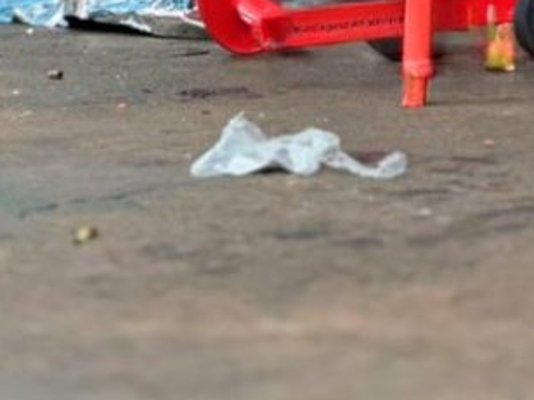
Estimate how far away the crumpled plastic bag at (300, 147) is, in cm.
425.4
